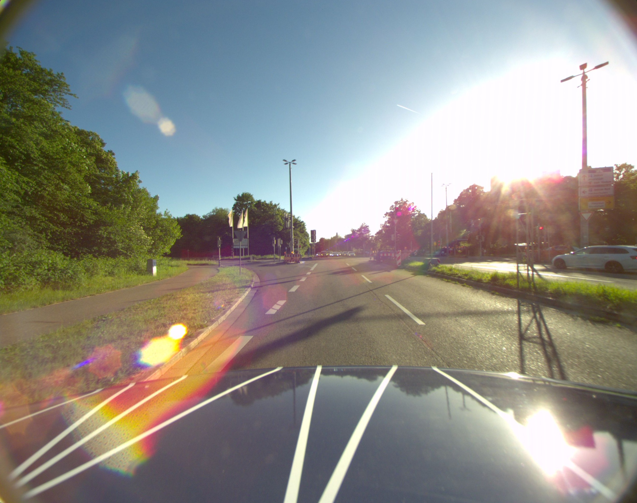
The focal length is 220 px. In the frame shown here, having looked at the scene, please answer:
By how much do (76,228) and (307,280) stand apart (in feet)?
53.5

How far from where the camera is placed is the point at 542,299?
5893 millimetres

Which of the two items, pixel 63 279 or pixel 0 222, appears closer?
pixel 0 222

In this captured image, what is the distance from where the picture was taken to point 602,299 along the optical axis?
5.04m

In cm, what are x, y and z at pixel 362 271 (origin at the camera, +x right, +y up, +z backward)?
(320, -126, -1665)

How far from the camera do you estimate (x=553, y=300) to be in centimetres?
564

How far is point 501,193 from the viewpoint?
7.51m

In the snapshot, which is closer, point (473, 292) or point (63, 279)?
point (473, 292)

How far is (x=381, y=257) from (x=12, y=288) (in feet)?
75.5

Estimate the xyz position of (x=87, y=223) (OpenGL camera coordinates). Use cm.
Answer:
(-1589, 208, -1532)

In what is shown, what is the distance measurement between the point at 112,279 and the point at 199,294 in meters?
6.29

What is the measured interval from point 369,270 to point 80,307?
1506 cm

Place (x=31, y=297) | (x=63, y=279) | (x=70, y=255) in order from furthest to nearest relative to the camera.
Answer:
(x=70, y=255) > (x=63, y=279) > (x=31, y=297)

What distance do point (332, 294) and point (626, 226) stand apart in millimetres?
65836

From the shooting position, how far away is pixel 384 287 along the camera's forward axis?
376 inches

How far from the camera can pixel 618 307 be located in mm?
4436

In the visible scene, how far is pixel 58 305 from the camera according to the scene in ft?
22.5

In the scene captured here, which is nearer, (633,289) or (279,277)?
(633,289)

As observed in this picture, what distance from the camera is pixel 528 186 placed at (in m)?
6.37

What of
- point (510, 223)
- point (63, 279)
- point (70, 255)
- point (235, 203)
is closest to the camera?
point (63, 279)

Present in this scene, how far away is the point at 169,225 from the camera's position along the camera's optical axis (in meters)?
24.3

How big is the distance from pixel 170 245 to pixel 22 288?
724 inches

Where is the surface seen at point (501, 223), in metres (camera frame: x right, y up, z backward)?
(39.91, 6.67, -49.05)
